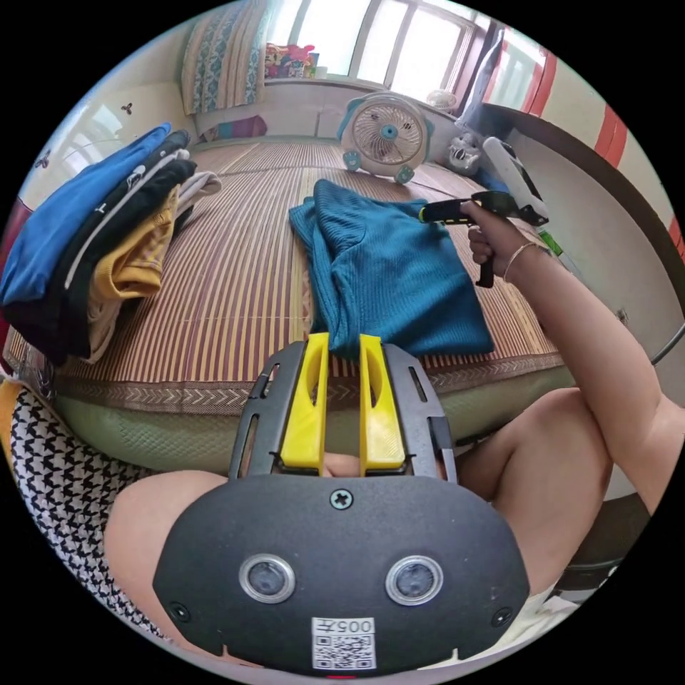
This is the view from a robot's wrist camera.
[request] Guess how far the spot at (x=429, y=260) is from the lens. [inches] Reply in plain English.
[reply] Measured from the camera, the spot at (x=429, y=260) is 11.1 inches away.
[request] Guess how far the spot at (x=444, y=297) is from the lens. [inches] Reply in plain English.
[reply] Measured from the camera, the spot at (x=444, y=297) is 9.6 inches away.
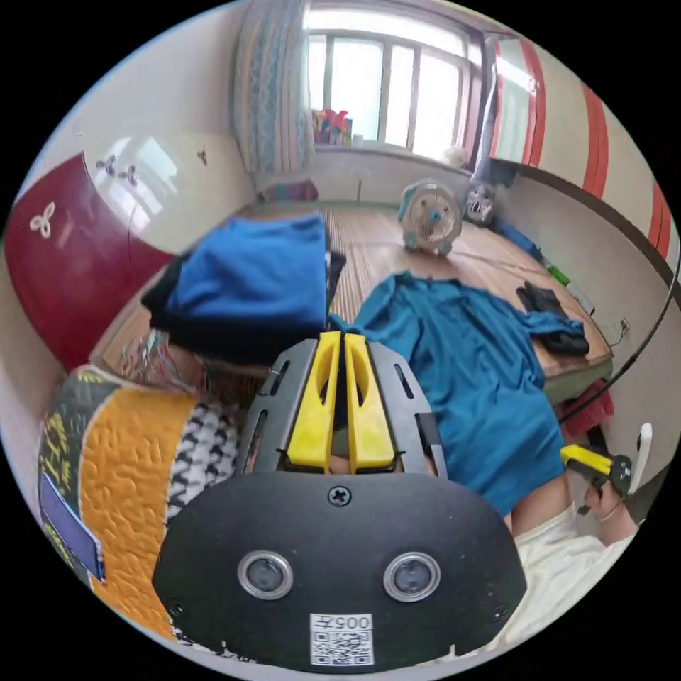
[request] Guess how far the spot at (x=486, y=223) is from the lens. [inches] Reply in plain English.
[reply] Measured from the camera, the spot at (x=486, y=223) is 52.9 inches away.
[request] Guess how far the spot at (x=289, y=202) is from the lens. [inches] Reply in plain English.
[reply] Measured from the camera, the spot at (x=289, y=202) is 57.0 inches away.
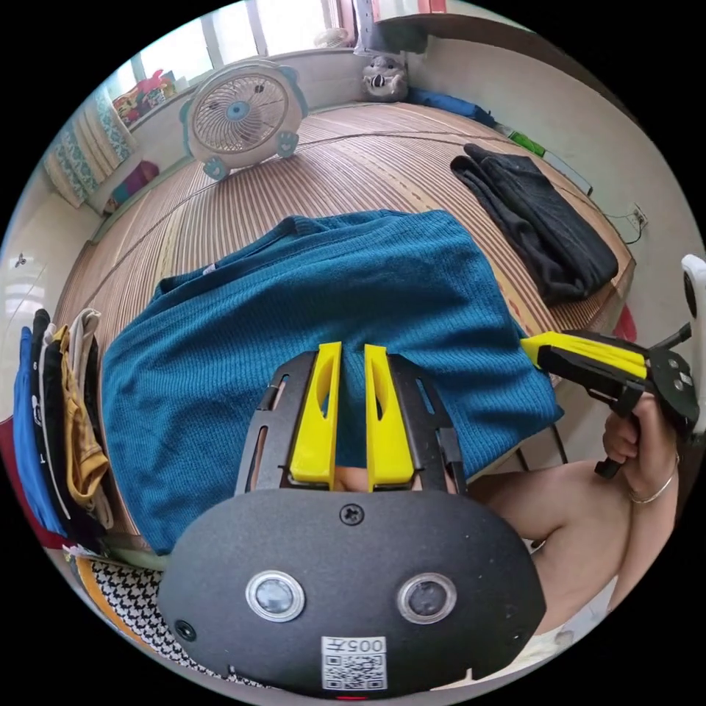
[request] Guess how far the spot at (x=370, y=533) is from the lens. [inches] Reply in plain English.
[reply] Measured from the camera, the spot at (x=370, y=533) is 1.7 inches away.
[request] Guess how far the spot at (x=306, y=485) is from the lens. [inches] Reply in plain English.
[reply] Measured from the camera, the spot at (x=306, y=485) is 2.4 inches away.
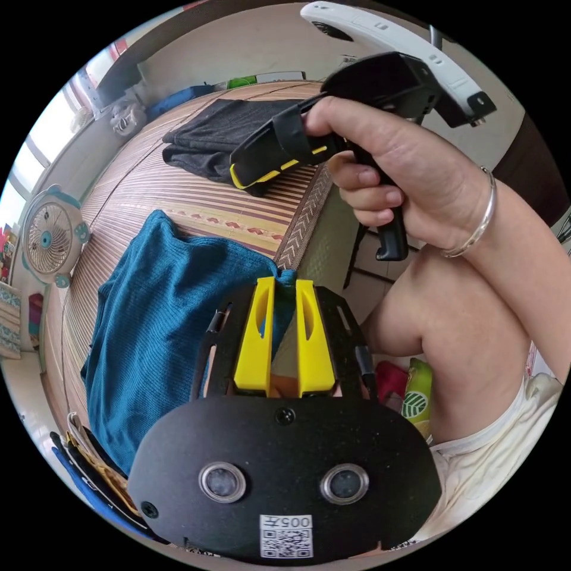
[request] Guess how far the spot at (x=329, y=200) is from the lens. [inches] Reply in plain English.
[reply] Measured from the camera, the spot at (x=329, y=200) is 9.1 inches away.
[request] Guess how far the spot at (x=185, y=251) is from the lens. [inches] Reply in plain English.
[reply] Measured from the camera, the spot at (x=185, y=251) is 7.3 inches away.
